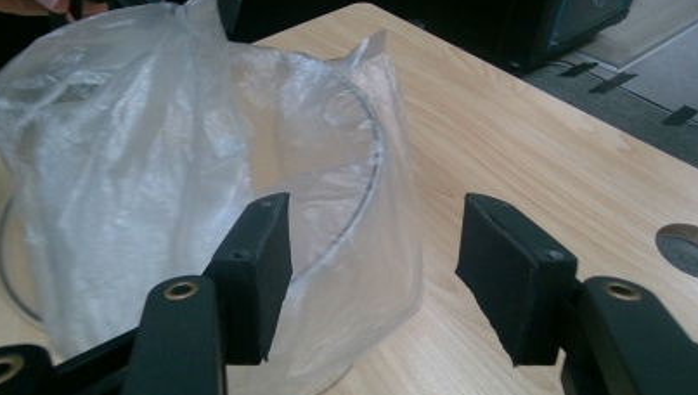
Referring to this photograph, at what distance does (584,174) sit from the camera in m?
0.34

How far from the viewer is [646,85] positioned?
1.42 metres

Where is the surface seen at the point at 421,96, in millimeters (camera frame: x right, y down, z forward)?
(85, -118, 440)

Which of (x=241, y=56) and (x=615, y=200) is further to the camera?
(x=615, y=200)

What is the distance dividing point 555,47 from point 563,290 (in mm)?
1714

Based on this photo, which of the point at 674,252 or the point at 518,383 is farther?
the point at 674,252

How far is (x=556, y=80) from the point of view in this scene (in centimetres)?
147.9

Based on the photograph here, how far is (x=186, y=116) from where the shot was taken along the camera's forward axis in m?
0.22

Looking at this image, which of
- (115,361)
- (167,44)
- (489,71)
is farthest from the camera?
(489,71)

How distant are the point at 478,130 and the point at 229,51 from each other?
0.27 m

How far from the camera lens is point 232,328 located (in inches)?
2.83

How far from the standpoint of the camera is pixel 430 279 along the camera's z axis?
0.946 ft

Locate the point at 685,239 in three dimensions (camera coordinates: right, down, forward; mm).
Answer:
(260, 33, 291)

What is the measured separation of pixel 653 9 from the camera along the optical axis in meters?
1.76

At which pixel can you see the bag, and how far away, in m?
[155,148], 0.217 m

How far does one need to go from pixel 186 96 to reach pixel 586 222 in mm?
314

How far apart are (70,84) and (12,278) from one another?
218 mm

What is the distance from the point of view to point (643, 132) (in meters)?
1.26
